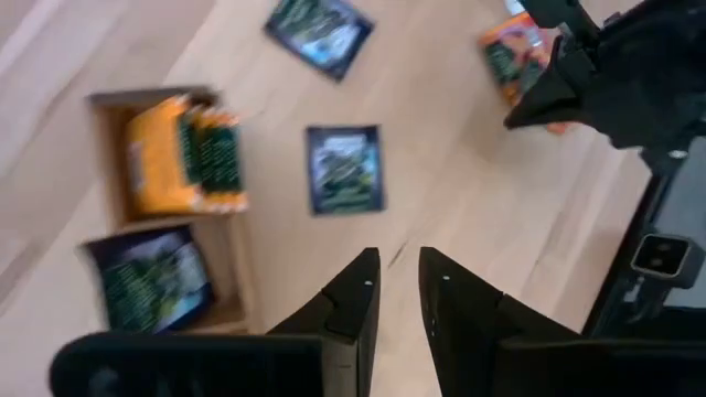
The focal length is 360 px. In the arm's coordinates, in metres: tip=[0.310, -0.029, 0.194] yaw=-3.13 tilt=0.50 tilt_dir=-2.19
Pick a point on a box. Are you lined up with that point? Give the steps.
Box: pixel (182, 156)
Going straight down, the gripper lands at: (296, 235)
Error right in the image ≈ -0.077 m
Error up in the image ≈ 0.051 m
Image right, in the arm's axes = (cos(yaw), sin(yaw)) = (cos(-3.13), sin(-3.13)) = (-1.000, -0.012)
Image up, in the arm's axes = (-sin(yaw), cos(yaw)) = (0.012, -1.000)
Move = error right × image right + error up × image up = -0.077 × (-1.000, -0.012) + 0.051 × (0.012, -1.000) = (0.078, -0.050) m
New position = tip + move = (0.310, -0.029) + (0.078, -0.050) = (0.388, -0.079) m
Length of the move = √(0.078² + (-0.050)²) = 0.093 m
Lined up (within 0.02 m)? 0.093 ≥ 0.02, so no
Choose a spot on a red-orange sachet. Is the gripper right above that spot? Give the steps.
Red-orange sachet: pixel (510, 55)
Going straight down, the gripper lands at: (296, 235)
Error right in the image ≈ 0.205 m
Error up in the image ≈ 0.174 m
Image right, in the arm's axes = (cos(yaw), sin(yaw)) = (cos(-3.13), sin(-3.13)) = (-1.000, -0.012)
Image up, in the arm's axes = (-sin(yaw), cos(yaw)) = (0.012, -1.000)
Move = error right × image right + error up × image up = 0.205 × (-1.000, -0.012) + 0.174 × (0.012, -1.000) = (-0.203, -0.176) m
New position = tip + move = (0.310, -0.029) + (-0.203, -0.176) = (0.107, -0.205) m
Length of the move = √((-0.203)² + (-0.176)²) = 0.269 m
Lined up (within 0.02 m)? 0.269 ≥ 0.02, so no
